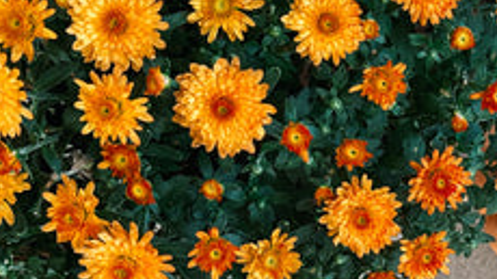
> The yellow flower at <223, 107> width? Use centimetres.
5.2 cm
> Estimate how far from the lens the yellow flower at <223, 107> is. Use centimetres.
70.1 cm
